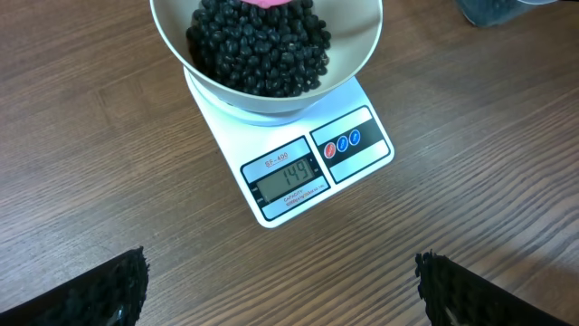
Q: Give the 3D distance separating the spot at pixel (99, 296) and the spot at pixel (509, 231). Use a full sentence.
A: A string stretched from the spot at pixel (99, 296) to the spot at pixel (509, 231) would measure 37.2 centimeters.
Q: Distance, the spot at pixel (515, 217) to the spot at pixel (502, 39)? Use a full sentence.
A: Measured point to point, the spot at pixel (515, 217) and the spot at pixel (502, 39) are 22.5 centimeters apart.
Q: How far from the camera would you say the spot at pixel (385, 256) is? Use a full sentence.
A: In this image, the depth of the spot at pixel (385, 256) is roughly 28.6 centimeters.
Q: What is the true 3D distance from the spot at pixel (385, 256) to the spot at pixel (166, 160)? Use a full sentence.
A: In the real scene, the spot at pixel (385, 256) and the spot at pixel (166, 160) are separated by 22.9 centimeters, point to point.
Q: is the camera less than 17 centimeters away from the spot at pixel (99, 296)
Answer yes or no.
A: Yes
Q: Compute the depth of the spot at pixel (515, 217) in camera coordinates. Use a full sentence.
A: The spot at pixel (515, 217) lies at roughly 31.6 centimeters from the camera.
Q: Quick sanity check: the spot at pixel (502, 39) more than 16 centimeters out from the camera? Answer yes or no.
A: Yes
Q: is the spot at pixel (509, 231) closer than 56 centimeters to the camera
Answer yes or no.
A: Yes
